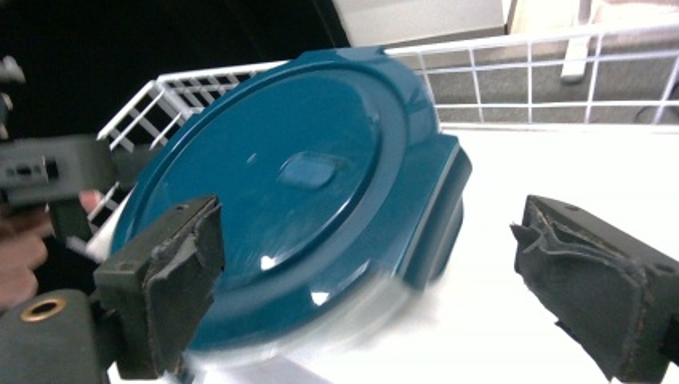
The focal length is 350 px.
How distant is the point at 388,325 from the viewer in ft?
1.109

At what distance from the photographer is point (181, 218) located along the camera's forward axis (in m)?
0.084

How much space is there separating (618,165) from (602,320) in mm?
347

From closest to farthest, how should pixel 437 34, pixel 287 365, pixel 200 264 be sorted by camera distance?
pixel 200 264 → pixel 287 365 → pixel 437 34

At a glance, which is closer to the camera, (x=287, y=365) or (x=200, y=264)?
(x=200, y=264)

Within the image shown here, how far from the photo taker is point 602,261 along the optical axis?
6.9 cm

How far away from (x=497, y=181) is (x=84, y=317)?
1.271 feet

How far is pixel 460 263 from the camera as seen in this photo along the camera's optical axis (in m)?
0.345

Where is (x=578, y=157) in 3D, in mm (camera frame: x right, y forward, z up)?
(247, 356, 35)

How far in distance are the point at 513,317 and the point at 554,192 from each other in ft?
0.440

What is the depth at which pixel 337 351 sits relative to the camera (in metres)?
0.343

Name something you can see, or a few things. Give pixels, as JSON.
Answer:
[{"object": "lid", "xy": [297, 184]}]

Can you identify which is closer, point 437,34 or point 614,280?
point 614,280

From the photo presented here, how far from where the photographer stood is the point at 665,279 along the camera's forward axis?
0.060 meters

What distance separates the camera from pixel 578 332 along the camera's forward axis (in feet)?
0.250

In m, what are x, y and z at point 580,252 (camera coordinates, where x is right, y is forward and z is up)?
(0.052, 0.074, -0.013)

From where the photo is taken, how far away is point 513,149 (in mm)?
394
